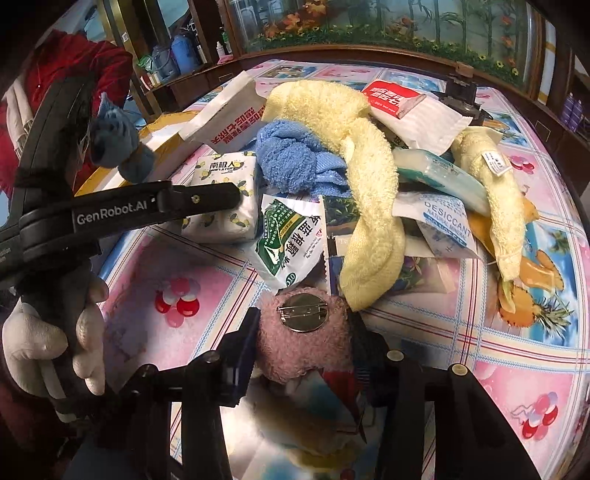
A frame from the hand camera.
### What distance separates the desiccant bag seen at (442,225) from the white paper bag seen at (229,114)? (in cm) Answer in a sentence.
The distance from the desiccant bag seen at (442,225) to the white paper bag seen at (229,114) is 18 centimetres.

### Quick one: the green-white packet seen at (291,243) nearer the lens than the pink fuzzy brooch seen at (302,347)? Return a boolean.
False

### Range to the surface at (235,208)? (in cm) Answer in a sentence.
The range from the camera to the surface at (235,208) is 15 centimetres.

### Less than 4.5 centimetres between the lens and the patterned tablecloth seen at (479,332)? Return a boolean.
False

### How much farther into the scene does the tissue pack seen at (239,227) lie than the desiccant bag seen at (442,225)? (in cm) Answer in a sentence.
Along the optical axis, the tissue pack seen at (239,227) is offset behind the desiccant bag seen at (442,225) by 4 centimetres.

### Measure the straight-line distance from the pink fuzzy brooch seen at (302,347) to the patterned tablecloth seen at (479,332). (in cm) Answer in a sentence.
The estimated distance from the patterned tablecloth seen at (479,332) to the pink fuzzy brooch seen at (302,347) is 12 centimetres.

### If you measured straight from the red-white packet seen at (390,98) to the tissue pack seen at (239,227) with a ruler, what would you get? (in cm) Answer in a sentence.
In the real scene, the red-white packet seen at (390,98) and the tissue pack seen at (239,227) are separated by 17 centimetres, point to point.

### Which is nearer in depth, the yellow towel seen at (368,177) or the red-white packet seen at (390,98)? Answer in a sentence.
Between the yellow towel seen at (368,177) and the red-white packet seen at (390,98), the lens is nearest to the yellow towel.

